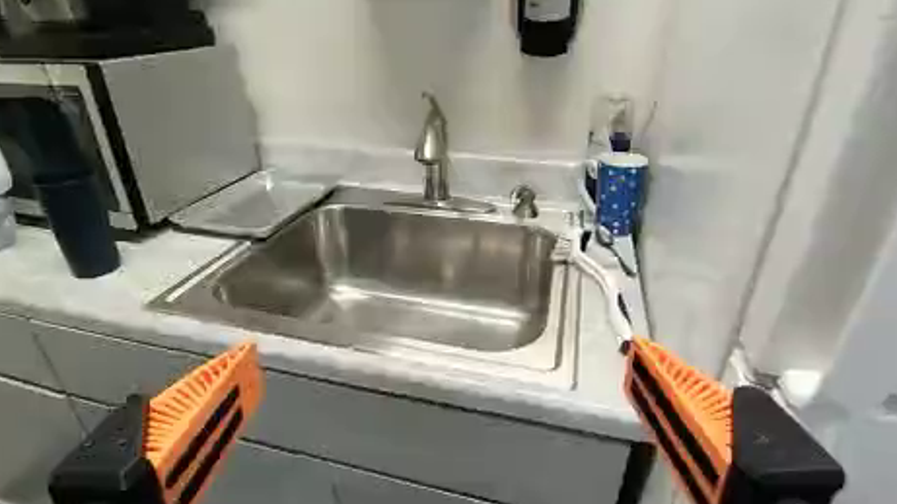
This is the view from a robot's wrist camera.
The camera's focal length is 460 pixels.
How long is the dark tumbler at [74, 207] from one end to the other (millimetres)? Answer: 156
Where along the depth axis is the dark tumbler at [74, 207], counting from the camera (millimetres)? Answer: 663
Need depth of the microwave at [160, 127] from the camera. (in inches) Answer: 32.8
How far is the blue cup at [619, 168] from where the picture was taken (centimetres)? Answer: 78.8
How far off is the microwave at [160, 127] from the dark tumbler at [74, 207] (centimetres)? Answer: 23.4
